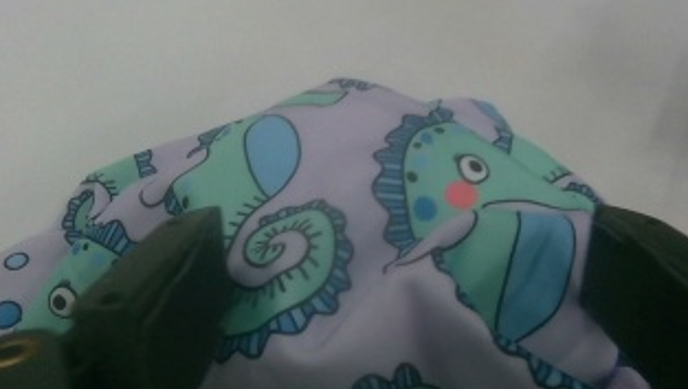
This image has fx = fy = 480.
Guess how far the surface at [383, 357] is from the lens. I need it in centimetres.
Roughly 8.2 cm
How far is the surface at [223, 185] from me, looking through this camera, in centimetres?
Roughly 10.7 cm
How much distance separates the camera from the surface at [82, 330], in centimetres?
Roughly 6.2 cm
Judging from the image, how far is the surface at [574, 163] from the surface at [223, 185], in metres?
Roughly 0.184 m
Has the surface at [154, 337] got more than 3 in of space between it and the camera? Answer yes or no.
No
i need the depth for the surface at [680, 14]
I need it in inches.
Roughly 12.2 in
